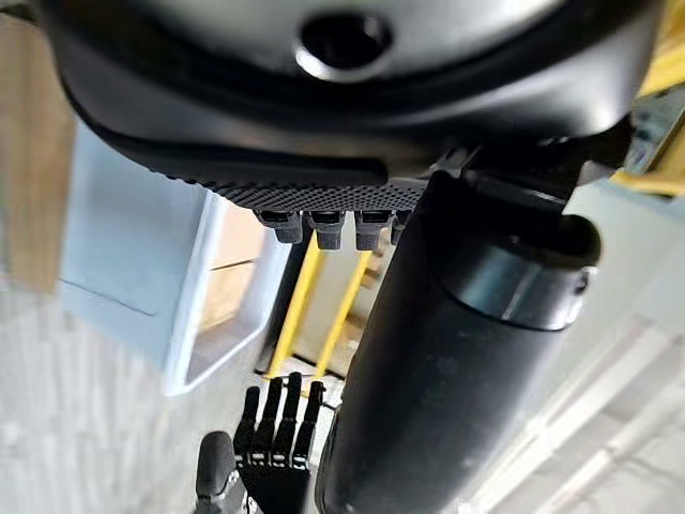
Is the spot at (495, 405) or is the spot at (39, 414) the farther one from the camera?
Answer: the spot at (39, 414)
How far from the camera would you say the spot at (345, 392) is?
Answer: around 87 mm
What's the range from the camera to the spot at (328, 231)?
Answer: around 153 mm
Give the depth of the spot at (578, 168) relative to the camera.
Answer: around 51 mm
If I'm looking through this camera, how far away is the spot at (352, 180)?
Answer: around 65 mm
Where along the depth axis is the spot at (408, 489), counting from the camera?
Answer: around 80 mm
